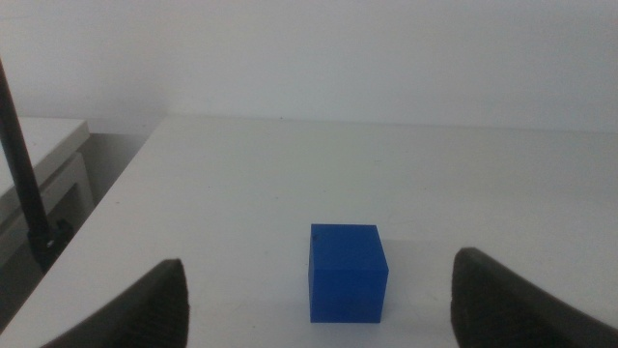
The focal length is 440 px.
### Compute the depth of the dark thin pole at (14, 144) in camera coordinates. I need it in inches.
16.4 in.

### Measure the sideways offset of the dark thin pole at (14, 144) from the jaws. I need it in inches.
Left: 11.2 in.

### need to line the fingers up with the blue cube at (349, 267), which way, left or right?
Right.

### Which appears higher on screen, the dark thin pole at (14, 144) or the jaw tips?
The dark thin pole at (14, 144).

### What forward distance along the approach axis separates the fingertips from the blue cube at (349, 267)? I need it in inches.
5.7 in.

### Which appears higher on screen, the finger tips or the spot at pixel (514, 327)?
The finger tips.

